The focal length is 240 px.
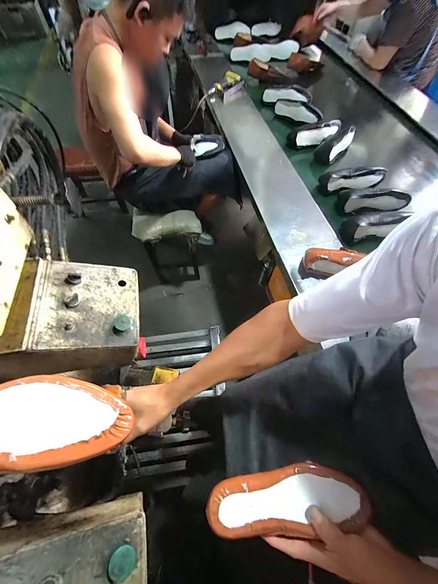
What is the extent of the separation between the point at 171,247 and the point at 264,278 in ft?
1.95

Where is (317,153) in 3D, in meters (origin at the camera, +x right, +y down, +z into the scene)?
(0.455, -0.643, 1.097)

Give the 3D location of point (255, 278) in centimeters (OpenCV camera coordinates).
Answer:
(23.7, -8.8, 155.4)

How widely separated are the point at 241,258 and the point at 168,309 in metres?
0.56

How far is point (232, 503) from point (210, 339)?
2.495ft

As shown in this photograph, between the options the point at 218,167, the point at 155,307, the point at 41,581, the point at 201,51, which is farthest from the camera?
the point at 201,51

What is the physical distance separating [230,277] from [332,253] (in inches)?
34.62

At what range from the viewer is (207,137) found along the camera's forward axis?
3.498 feet

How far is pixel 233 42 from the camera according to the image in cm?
155.8

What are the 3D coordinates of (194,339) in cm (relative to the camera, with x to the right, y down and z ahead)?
(-11.5, 22.6, 111.8)

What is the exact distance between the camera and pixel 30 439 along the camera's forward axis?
237mm

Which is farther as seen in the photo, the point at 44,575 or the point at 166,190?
the point at 166,190

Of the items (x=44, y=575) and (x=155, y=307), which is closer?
(x=44, y=575)

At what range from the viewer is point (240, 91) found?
1266 millimetres

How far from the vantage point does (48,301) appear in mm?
547

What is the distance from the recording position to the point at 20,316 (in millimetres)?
504

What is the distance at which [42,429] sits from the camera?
245 mm

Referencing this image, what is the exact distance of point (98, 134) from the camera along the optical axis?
2.759 ft

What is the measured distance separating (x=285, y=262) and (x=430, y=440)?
545 mm

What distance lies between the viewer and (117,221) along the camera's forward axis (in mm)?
1805

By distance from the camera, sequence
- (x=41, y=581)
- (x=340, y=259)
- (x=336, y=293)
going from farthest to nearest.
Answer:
1. (x=340, y=259)
2. (x=41, y=581)
3. (x=336, y=293)

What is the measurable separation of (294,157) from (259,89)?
69.6 centimetres

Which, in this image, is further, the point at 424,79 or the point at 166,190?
the point at 424,79
